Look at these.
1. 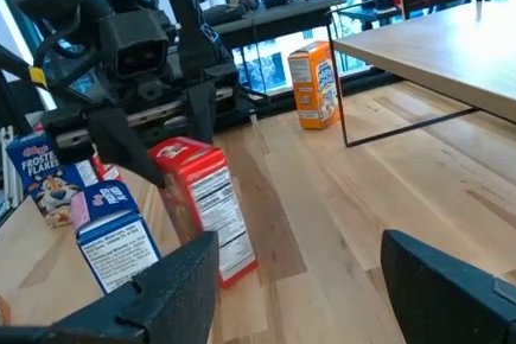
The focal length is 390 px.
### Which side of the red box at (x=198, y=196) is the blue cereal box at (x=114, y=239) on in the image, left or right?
Left

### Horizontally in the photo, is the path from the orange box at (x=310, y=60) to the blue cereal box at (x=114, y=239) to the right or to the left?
Left

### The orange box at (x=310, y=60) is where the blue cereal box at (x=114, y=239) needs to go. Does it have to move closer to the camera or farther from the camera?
Farther

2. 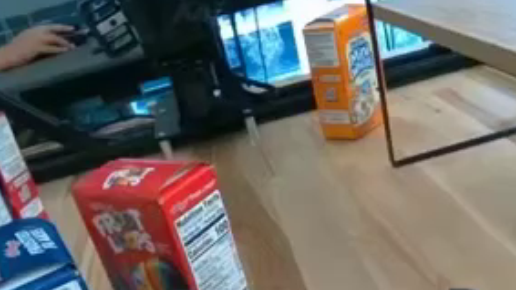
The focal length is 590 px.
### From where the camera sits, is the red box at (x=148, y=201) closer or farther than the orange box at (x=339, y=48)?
Closer

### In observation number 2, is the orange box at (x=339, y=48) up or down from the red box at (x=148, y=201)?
Up

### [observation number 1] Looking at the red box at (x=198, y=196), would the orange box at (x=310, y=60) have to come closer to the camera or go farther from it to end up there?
Closer

